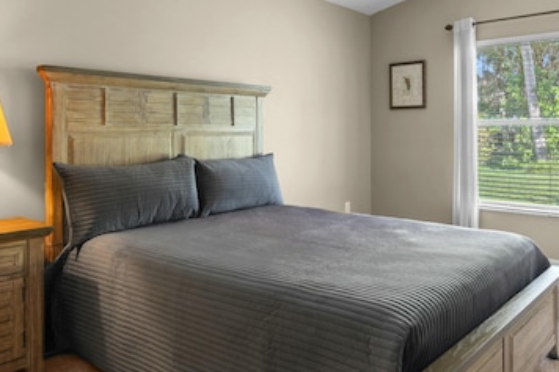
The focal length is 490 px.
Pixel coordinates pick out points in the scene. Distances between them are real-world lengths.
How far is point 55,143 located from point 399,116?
3.34 metres

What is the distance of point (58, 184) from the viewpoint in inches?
111

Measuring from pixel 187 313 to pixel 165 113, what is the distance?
1.71 metres

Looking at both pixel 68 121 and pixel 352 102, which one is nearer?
pixel 68 121

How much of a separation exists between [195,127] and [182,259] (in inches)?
62.2

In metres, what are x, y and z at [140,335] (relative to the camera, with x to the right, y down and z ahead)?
(-0.58, 0.62, 2.20)

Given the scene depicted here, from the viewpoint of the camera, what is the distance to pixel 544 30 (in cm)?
399

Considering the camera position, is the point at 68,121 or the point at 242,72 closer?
the point at 68,121

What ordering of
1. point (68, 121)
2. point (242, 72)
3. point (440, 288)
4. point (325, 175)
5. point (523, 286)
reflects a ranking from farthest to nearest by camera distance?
point (325, 175), point (242, 72), point (68, 121), point (523, 286), point (440, 288)

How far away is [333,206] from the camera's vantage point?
16.0 feet

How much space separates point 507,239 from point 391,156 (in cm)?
274

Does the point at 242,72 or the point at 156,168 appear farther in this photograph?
the point at 242,72

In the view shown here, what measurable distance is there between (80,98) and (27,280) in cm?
106

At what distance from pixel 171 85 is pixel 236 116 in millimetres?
621

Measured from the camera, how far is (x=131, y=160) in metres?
3.14

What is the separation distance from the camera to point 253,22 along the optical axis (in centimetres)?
395

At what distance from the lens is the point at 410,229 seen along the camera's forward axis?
2.65 meters

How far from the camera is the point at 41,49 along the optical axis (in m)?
2.78

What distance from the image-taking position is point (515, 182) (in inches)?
173

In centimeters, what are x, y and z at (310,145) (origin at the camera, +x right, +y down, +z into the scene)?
(29, -39, 458)

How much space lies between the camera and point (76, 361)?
2669 mm

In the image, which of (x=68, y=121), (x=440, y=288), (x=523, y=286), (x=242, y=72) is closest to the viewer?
(x=440, y=288)

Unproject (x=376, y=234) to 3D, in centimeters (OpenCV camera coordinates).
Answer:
(50, 24, 256)
